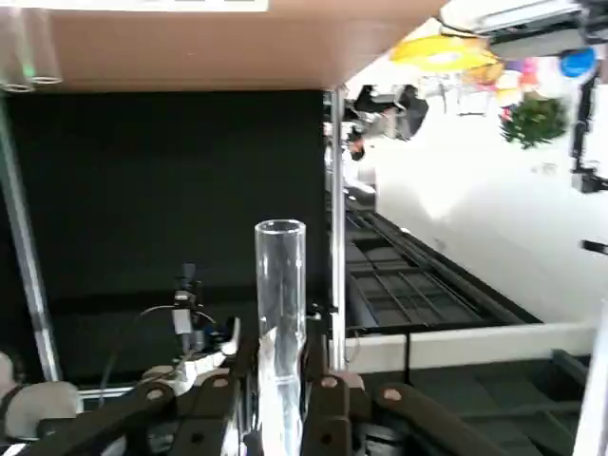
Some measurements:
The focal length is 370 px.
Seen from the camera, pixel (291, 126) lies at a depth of 136.0 centimetres.
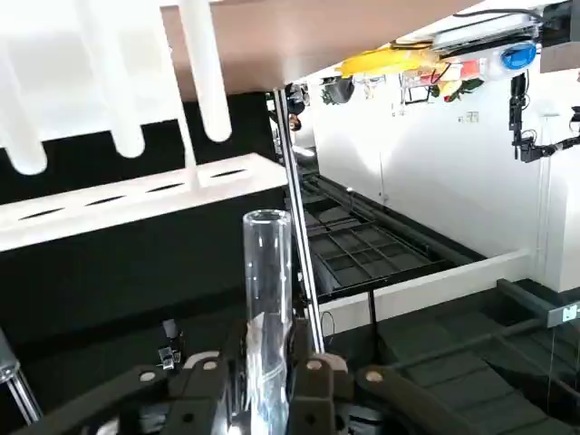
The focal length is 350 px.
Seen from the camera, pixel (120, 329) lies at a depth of 137.1 centimetres.
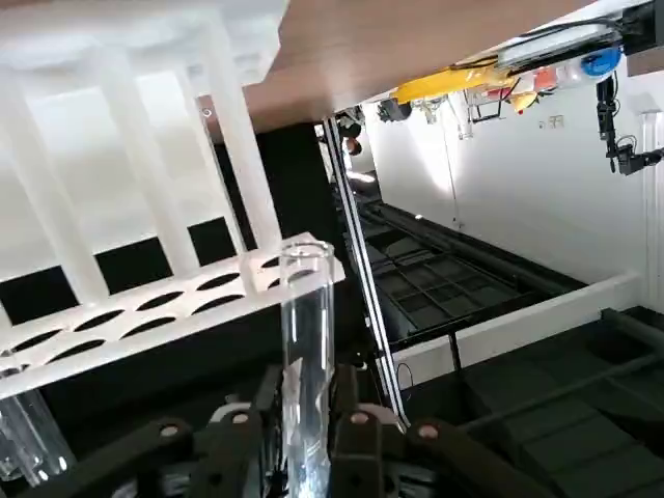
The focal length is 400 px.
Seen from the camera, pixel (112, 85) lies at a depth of 11.4 centimetres.
